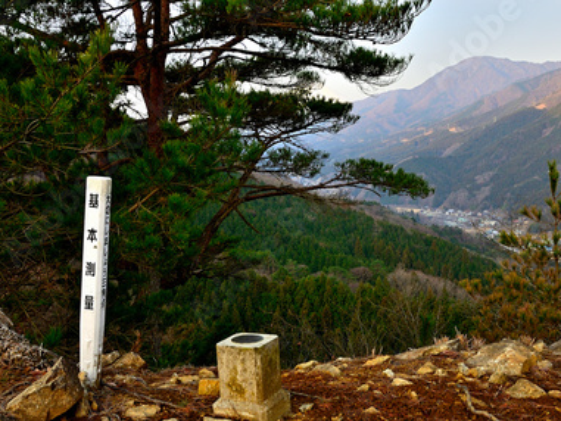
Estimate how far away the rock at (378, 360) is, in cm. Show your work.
Edges: (364, 363), (390, 358)
True span: about 23.3 cm
Span in pixels = sqrt((390 - 364)^2 + (363 - 358)^2) = 26 px
Focal length: about 390 px
Depth = focal length * true span / span in pixels = 390 * 23.3 / 26 = 349.5 cm
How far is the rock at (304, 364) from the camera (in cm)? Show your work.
Edges: (294, 368), (318, 362)
True span: about 22.2 cm
Span in pixels = sqrt((318 - 294)^2 + (368 - 362)^2) = 25 px
Depth = focal length * true span / span in pixels = 390 * 22.2 / 25 = 346.3 cm
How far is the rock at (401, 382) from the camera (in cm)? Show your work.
Edges: (391, 382), (412, 382)
True span: about 14.5 cm
Span in pixels = 412 - 391 = 21 px
Depth = focal length * true span / span in pixels = 390 * 14.5 / 21 = 269.3 cm
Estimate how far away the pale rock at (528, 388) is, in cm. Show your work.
Edges: (505, 391), (545, 392)
True span: about 26.4 cm
Span in pixels = sqrt((545 - 505)^2 + (392 - 391)^2) = 40 px
Depth = focal length * true span / span in pixels = 390 * 26.4 / 40 = 257.4 cm
